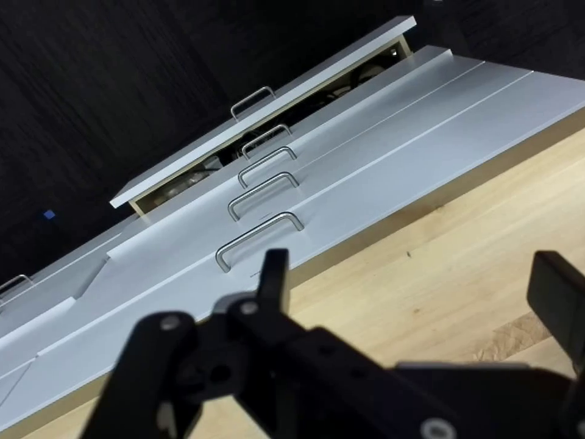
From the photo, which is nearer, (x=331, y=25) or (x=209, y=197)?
(x=209, y=197)

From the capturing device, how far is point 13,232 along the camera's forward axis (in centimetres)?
135.7

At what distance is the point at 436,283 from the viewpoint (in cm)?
41.3

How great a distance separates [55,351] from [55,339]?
0.046m

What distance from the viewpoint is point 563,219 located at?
39.0cm

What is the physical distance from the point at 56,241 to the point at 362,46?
1036 millimetres

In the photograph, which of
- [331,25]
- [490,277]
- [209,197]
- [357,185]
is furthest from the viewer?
[331,25]

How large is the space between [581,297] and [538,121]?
34.6cm

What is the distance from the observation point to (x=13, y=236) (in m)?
1.362

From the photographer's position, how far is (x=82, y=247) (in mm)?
1211

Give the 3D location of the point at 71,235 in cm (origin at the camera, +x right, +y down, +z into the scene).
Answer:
(-64.2, 4.6, 136.2)

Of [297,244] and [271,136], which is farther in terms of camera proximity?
[271,136]

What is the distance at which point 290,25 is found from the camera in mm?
1129

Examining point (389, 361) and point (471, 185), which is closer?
point (471, 185)

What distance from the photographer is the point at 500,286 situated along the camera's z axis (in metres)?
0.417

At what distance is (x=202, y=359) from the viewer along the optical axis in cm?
11.2

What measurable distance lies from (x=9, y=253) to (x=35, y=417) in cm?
106.1

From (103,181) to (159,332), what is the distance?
129.4cm

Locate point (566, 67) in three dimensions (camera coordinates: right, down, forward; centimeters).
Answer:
(75.9, -42.1, 118.6)

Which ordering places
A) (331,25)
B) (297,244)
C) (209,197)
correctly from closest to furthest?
(297,244), (209,197), (331,25)

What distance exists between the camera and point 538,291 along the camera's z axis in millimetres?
149

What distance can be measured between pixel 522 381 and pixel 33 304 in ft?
3.398

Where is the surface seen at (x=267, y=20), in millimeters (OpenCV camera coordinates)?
(-60, -496, 1123)
